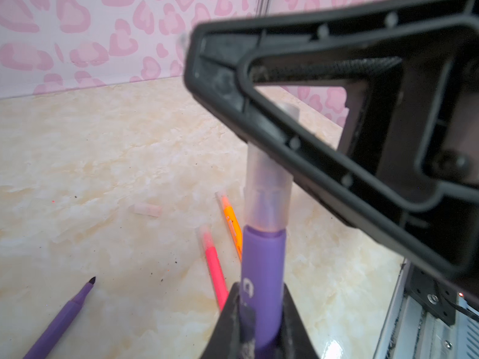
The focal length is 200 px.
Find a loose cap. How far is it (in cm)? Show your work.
Pixel: (146, 209)
Endpoints: (131, 206), (161, 212)
Apparent size = √((161 − 131)² + (212 − 206)²) = 31 px
Real size ≈ 4.5 cm
Distance = focal length × real size ÷ apparent size = 200 × 4.5 ÷ 31 = 29.0 cm
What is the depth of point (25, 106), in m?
0.387
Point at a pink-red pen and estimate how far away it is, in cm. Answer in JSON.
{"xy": [215, 269], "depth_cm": 26.7}
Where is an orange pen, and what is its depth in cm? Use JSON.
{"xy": [231, 220], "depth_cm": 32.1}
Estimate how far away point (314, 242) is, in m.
0.346
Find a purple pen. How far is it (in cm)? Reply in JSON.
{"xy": [263, 267], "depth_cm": 6.5}
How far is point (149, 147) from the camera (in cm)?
39.7
